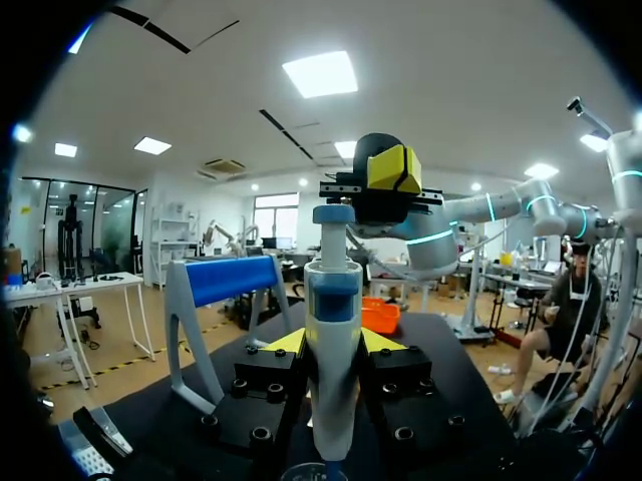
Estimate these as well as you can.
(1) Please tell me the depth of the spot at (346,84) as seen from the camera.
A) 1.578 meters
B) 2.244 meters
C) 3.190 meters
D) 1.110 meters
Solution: A) 1.578 meters
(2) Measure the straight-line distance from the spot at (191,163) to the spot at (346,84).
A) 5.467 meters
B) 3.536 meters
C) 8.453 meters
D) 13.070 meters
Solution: B) 3.536 meters
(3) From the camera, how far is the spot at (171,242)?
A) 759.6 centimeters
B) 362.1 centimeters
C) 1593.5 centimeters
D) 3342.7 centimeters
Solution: B) 362.1 centimeters
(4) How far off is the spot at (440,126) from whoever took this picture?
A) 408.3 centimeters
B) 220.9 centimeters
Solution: B) 220.9 centimeters
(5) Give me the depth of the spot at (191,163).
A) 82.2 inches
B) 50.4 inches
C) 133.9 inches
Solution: C) 133.9 inches
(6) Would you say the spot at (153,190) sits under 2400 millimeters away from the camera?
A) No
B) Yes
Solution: A) No
